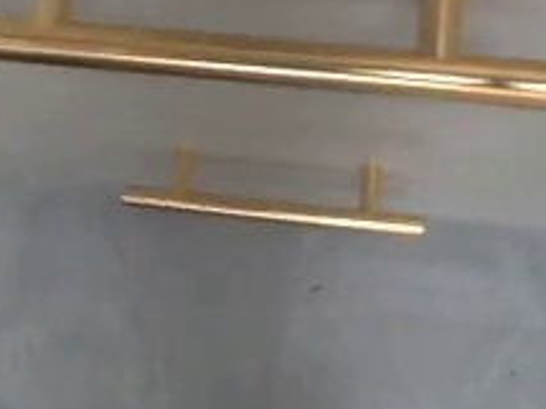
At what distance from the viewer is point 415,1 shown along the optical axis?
9.22 inches

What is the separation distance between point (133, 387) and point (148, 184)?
22.0 centimetres

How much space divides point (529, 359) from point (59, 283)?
1.158 feet

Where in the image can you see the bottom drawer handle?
(273, 212)

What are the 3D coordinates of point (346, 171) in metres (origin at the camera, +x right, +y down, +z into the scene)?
(0.036, -0.017, 0.411)

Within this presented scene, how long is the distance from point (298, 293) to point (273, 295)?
19 millimetres

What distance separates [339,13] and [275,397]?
437 mm

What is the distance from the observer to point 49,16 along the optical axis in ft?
0.761

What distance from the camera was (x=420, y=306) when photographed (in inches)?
24.59

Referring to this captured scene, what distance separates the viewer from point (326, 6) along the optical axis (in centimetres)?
23.9

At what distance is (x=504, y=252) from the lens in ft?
2.041

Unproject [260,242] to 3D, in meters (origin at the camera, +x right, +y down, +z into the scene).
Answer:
(-0.010, 0.028, 0.635)

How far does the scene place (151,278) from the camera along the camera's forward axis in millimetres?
638

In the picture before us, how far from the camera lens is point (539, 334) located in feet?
2.032

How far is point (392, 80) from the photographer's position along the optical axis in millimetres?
233
